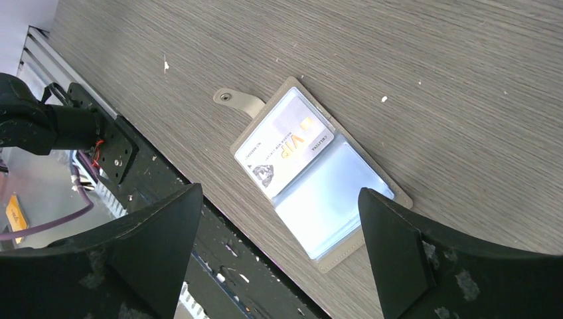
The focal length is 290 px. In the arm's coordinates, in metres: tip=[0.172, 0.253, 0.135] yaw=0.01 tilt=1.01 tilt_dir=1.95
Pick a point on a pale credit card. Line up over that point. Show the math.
Pale credit card: at (290, 137)
Spot straight below the gripper: (344, 184)
Gap right in the image ≈ -0.051 m
Gap up in the image ≈ 0.043 m
Image right, in the arm's axes = (cos(yaw), sin(yaw)) = (cos(0.01), sin(0.01)) = (1.000, 0.010)
Image up, in the arm's axes = (-sin(yaw), cos(yaw)) = (-0.010, 1.000)
Move = gap right · image right + gap up · image up = -0.051 · (1.000, 0.010) + 0.043 · (-0.010, 1.000) = (-0.051, 0.042) m
Target = tip + move = (0.172, 0.253) + (-0.051, 0.042) = (0.121, 0.295) m
Distance to move = √((-0.051)² + 0.042²) = 0.066 m
Lined up already (within 0.02 m)? 0.066 ≥ 0.02, so no
